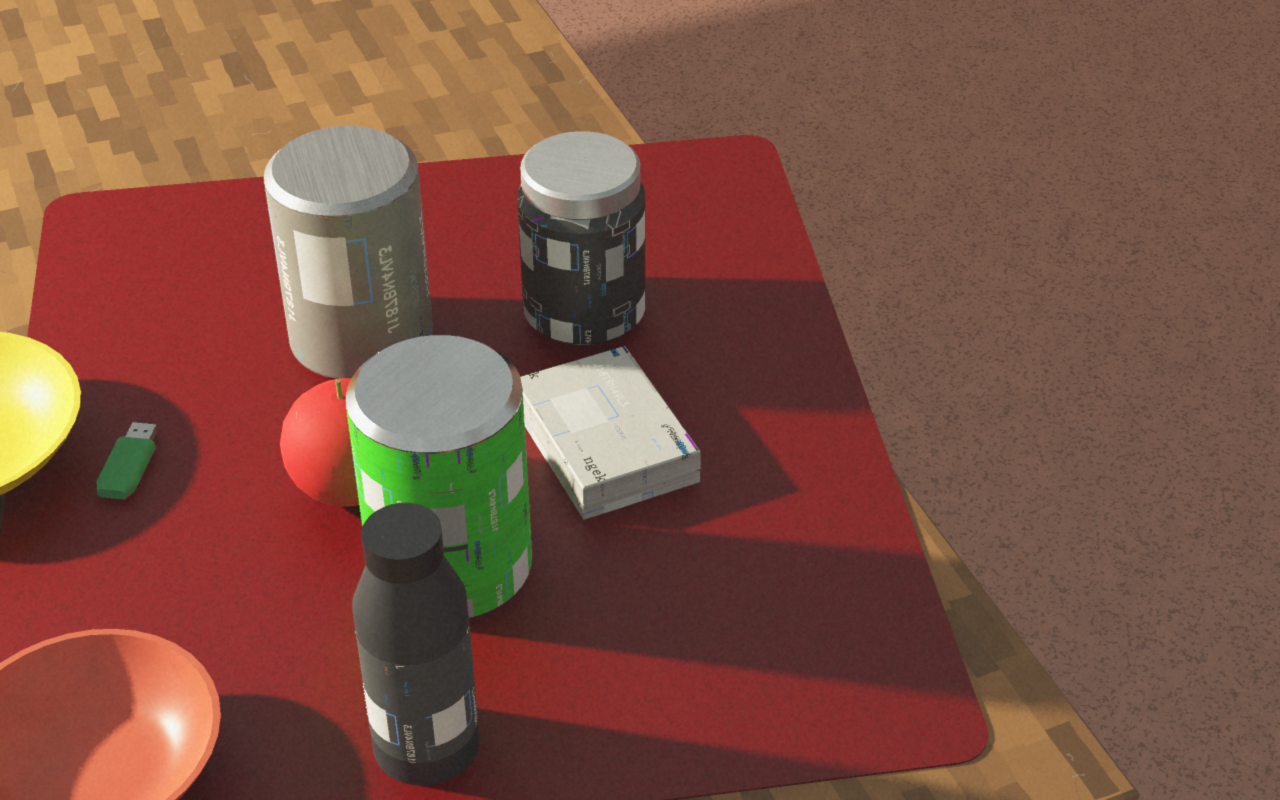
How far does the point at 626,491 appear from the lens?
902 millimetres

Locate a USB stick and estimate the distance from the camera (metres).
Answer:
(127, 462), 0.922 metres

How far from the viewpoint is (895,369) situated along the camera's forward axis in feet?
7.150

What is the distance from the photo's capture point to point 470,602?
33.24 inches

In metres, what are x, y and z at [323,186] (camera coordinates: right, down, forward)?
(-0.150, -0.101, 0.916)

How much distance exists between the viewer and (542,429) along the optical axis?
3.029ft

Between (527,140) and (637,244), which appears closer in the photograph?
(637,244)

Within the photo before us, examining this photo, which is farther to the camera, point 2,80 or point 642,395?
point 2,80

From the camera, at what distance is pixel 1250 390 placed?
2.151 metres

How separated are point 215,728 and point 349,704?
0.065 metres

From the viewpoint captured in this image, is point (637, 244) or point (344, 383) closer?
point (344, 383)

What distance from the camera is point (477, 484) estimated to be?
0.801 metres

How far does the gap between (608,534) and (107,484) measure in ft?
0.783

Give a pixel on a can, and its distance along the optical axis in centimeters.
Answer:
(449,454), 78.4 centimeters

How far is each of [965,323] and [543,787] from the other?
5.029 ft

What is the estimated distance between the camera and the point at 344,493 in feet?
2.894

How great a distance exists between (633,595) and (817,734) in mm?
111

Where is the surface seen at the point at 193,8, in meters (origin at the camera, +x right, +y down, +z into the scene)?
(-0.292, -0.256, 1.260)

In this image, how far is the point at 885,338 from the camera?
2.221 m
